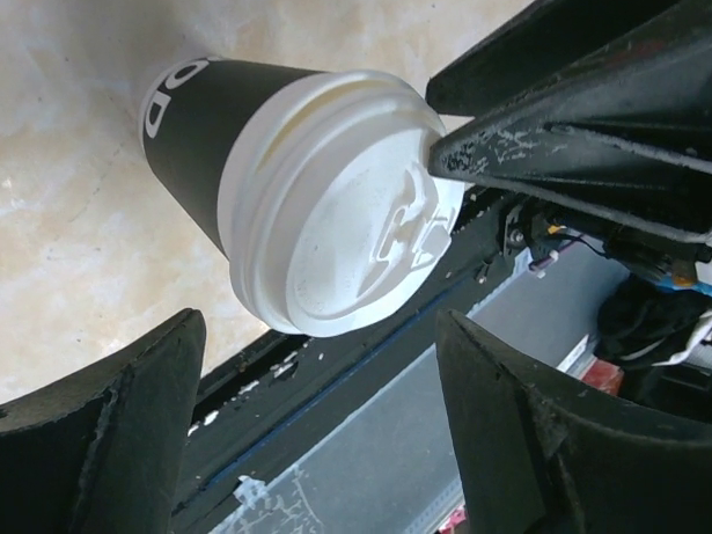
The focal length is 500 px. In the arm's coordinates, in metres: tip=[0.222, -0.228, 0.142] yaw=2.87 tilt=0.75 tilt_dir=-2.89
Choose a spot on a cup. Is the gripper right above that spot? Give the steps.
Cup: pixel (203, 122)
Spot straight below the gripper: (304, 310)
Gap right in the image ≈ 0.001 m
Gap up in the image ≈ 0.045 m
Image right, in the arm's axes = (cos(yaw), sin(yaw)) = (cos(2.87), sin(2.87)) = (-0.963, 0.268)
Image up, in the arm's axes = (-sin(yaw), cos(yaw)) = (-0.268, -0.963)
Move = gap right × image right + gap up × image up = 0.001 × (-0.963, 0.268) + 0.045 × (-0.268, -0.963) = (-0.013, -0.043) m
Target = tip + move = (0.222, -0.228) + (-0.013, -0.043) = (0.209, -0.271) m
Distance to move = √((-0.013)² + (-0.043)²) = 0.045 m
Lined up (within 0.02 m)? 0.045 ≥ 0.02, so no
